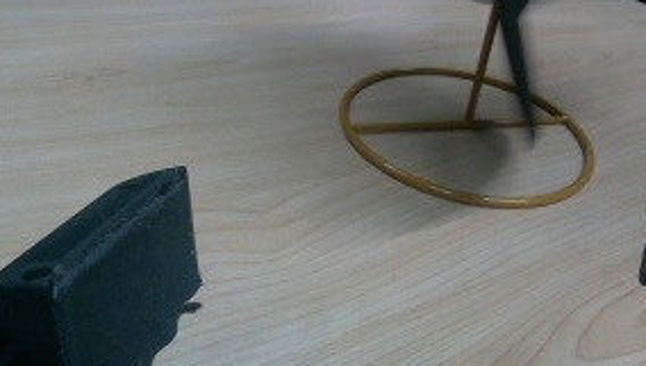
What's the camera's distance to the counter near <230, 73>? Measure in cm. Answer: around 33.9 cm
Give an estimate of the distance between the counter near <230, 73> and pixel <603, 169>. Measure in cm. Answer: around 24.6 cm
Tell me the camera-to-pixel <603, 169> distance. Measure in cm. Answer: around 28.0 cm
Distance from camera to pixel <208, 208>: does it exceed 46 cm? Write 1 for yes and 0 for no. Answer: 0
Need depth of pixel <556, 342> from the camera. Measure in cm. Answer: around 18.1 cm
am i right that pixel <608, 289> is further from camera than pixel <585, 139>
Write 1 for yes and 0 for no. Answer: 0
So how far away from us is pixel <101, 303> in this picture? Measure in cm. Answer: around 6.9 cm
